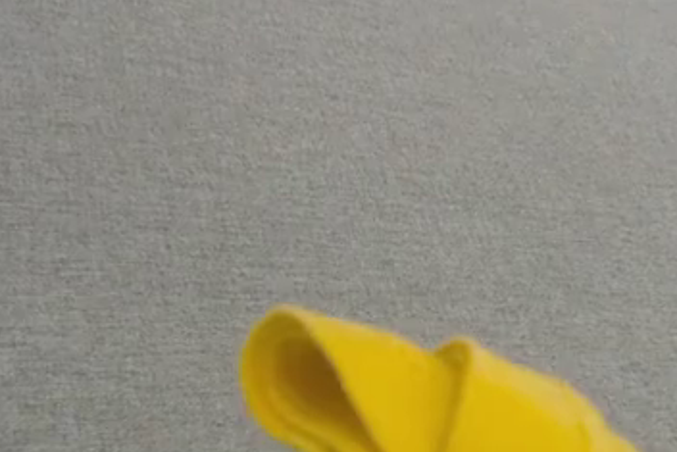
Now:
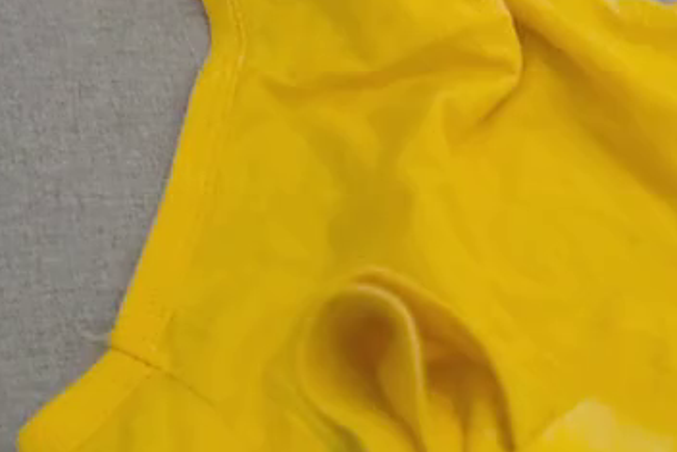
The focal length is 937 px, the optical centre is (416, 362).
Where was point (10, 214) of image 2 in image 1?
out of view
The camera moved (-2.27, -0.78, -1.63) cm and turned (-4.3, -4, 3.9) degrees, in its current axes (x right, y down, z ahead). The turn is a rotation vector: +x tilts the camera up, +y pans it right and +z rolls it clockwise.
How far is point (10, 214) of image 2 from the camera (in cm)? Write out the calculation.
In image 1: out of view, so can't triangulate
Depth by eye ≈ 23.2 cm
